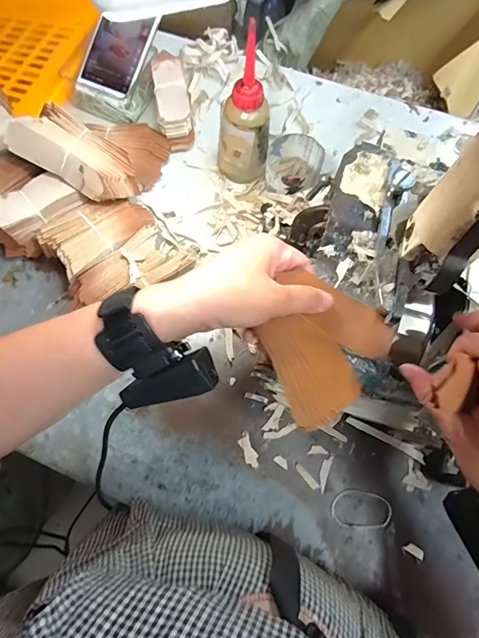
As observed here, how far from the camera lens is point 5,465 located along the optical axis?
919 mm

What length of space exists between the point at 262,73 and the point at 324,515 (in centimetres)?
58.8

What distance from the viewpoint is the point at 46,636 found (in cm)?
16.8

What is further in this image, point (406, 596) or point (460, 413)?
point (406, 596)

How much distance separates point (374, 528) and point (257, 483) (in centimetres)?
12.6

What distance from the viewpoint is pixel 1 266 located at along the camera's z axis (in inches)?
18.28

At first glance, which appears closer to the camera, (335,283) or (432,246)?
(432,246)

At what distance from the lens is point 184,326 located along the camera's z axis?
257 millimetres

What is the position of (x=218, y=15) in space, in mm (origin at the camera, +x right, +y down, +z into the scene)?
(-73, -1083, 1392)

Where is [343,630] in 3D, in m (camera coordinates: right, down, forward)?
(0.071, 0.212, 0.266)

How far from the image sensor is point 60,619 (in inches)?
7.03

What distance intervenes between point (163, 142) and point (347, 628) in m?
0.524

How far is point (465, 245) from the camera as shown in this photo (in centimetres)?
22.0

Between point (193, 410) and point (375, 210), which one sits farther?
point (193, 410)

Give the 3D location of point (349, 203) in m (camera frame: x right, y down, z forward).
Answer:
(0.099, -0.104, 0.350)

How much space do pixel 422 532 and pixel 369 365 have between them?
20.9 centimetres

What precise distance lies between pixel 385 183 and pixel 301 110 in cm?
26.1

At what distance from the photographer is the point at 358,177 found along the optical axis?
1.177 feet

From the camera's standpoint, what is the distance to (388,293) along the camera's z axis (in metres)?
0.309

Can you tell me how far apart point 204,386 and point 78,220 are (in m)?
0.273

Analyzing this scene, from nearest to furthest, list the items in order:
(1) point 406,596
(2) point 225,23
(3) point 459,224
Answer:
(3) point 459,224, (1) point 406,596, (2) point 225,23

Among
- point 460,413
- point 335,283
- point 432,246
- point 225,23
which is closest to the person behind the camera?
point 432,246

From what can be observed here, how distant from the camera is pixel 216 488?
0.407 m
